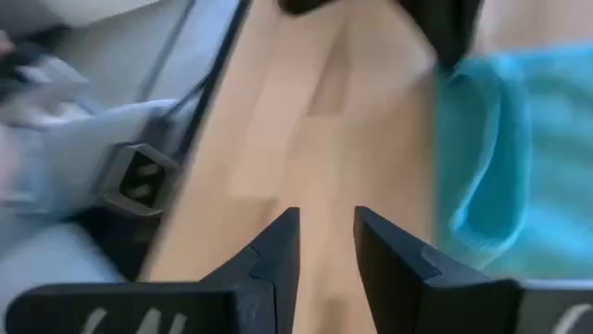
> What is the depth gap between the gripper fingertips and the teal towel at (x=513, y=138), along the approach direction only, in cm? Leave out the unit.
6.1
